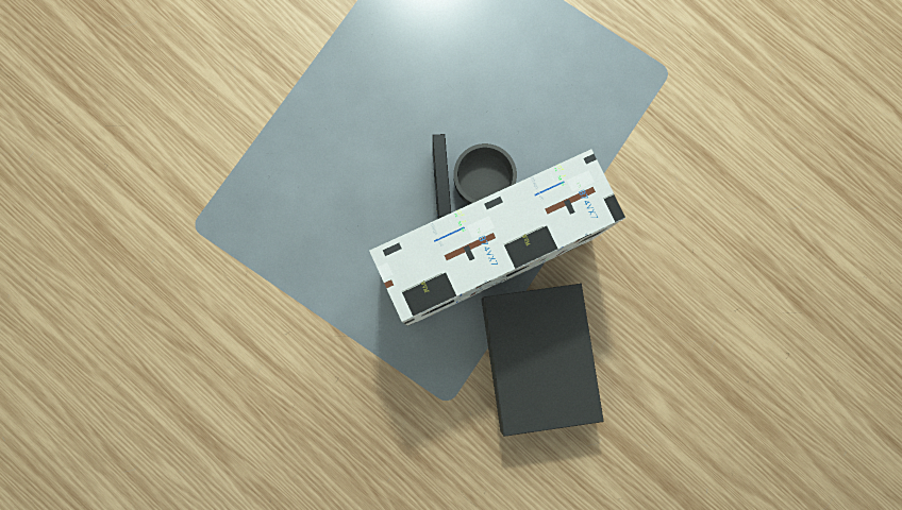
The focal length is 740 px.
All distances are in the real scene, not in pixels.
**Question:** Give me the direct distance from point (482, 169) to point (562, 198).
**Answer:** ~0.129 meters

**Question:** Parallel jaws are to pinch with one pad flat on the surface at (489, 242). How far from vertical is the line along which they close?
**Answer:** ~0 degrees

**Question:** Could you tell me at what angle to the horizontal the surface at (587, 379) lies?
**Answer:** ~0 degrees

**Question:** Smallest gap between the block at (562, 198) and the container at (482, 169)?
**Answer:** ~0.005 meters

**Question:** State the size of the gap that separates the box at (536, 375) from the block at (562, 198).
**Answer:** ~0.006 meters

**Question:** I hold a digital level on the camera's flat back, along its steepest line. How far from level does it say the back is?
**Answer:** ~7 degrees

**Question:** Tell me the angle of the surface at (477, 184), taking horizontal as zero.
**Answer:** ~0 degrees

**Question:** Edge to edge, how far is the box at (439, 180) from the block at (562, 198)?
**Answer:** ~0.008 meters

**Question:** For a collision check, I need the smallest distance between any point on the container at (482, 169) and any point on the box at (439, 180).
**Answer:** ~0.005 meters

